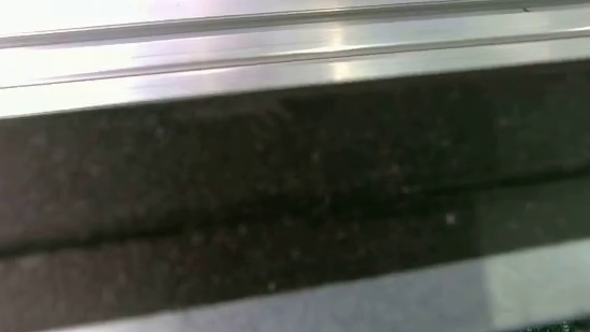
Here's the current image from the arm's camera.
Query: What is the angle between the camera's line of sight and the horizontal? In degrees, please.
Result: 77°
